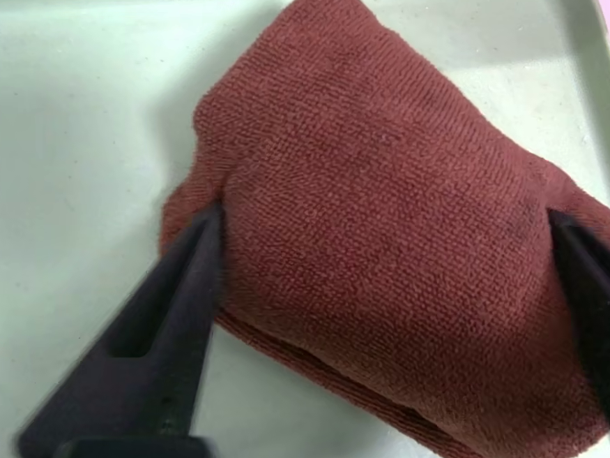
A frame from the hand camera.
Question: Say whether point (604,126) sits closer to the lens than point (438,197) does. Answer yes or no.
Answer: No

Question: Depth of point (299,109) from the viewer? (Unit: mm) Reply in plain English.
Answer: It's roughly 106 mm from the lens.

Question: Point (189,61) is further than point (302,330) by how much? (Unit: mm) Reply in plain English.
Answer: 26 mm behind.

Question: depth of point (376,415)
(Unit: mm) Reply in plain English.
Answer: Estimated at 117 mm.

Question: From where this photo was taken, how far away is point (342,20)? (Unit: mm) Reply in plain English.
Answer: Approximately 112 mm.

Question: Tell me how far it is between point (342,20) and point (189,61). (Unit: mm) Reply in plain English.
Answer: Roughly 45 mm in a straight line.

